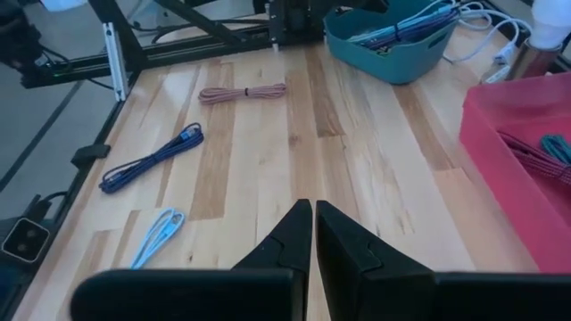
Let me know whether the spot at (x=398, y=190) is farther from the camera than 0.6 meters.
Answer:
No
Distance of the spot at (x=78, y=20) from the lens, in m?
Answer:
About 3.162 meters
Would the spot at (x=442, y=172) be more than 0.6 meters from the camera in this shot?
Answer:
No
